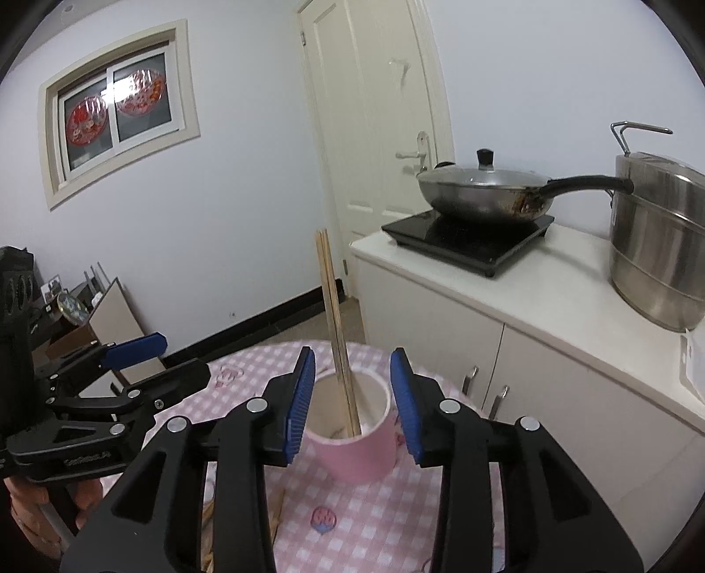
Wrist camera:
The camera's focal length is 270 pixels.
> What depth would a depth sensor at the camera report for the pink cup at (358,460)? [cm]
Approx. 19.2 cm
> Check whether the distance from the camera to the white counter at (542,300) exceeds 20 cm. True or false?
True
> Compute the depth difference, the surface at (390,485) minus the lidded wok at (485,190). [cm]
Approx. -18.0 cm
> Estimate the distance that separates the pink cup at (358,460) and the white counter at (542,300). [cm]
Approx. 33.2 cm
